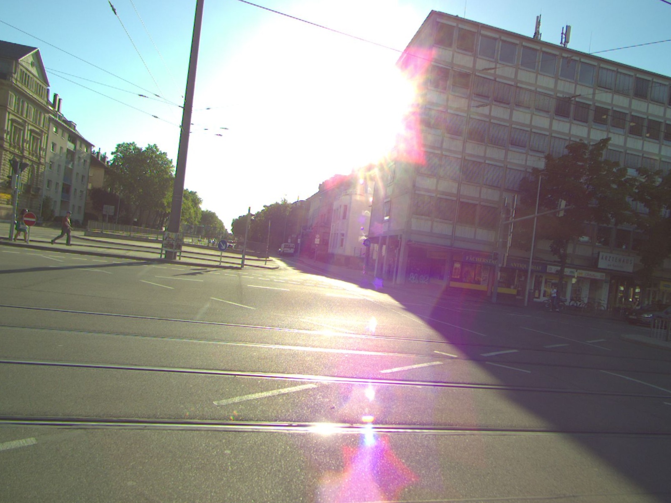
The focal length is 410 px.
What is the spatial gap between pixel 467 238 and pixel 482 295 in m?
4.48

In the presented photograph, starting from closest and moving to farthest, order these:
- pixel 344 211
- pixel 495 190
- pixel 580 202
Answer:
pixel 580 202 → pixel 495 190 → pixel 344 211

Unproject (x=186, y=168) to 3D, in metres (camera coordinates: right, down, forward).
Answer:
(-7.21, -3.90, 20.77)

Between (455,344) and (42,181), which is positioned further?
(42,181)

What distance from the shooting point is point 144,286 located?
11668 millimetres

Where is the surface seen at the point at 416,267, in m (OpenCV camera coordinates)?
(6.76, 1.24, 33.86)

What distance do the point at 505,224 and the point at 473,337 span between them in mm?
18256

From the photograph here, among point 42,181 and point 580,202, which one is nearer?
point 580,202

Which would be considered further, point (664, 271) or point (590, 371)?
point (664, 271)

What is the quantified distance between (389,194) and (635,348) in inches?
1018

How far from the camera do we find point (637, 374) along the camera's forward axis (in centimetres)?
788

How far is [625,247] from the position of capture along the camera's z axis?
1332 inches

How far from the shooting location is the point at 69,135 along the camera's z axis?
74.7m

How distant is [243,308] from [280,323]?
1800mm

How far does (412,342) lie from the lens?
846 centimetres

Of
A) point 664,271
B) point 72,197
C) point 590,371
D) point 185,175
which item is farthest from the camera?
point 72,197

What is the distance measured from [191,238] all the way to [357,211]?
21.0m

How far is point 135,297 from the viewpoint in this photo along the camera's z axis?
31.8 ft

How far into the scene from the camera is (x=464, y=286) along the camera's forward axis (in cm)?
3110

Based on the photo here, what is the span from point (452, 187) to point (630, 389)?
25.5 meters

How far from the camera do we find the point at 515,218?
96.0ft

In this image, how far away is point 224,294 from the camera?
12.2 m

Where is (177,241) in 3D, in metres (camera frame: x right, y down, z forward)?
(-7.54, -0.47, 20.40)
